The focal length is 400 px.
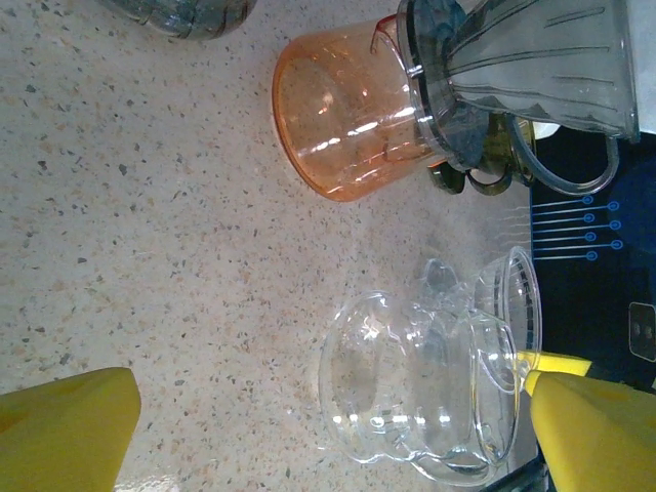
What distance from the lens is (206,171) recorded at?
7.57 inches

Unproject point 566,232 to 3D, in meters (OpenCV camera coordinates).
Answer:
(0.458, -0.025, 0.760)

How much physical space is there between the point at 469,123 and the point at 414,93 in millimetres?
48

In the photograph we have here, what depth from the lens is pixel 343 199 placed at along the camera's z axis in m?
0.248

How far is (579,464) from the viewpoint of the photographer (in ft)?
0.251

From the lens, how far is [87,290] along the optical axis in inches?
5.77

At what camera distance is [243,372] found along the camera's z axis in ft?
0.653

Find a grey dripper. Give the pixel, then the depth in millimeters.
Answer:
(533,62), 156 millimeters

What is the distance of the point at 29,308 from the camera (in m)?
0.132

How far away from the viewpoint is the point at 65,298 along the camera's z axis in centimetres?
14.0

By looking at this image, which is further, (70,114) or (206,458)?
(206,458)

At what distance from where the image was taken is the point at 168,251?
17.3 cm

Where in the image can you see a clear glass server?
[411,395]

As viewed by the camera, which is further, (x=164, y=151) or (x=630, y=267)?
(x=630, y=267)

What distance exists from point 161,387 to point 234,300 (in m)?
0.051

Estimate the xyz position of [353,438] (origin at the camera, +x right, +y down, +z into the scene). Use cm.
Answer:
(1.7, 12.8, 26.3)

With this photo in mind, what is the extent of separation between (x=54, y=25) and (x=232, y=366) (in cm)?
15.8

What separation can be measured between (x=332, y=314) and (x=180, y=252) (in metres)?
0.114

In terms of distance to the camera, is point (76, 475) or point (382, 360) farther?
point (382, 360)
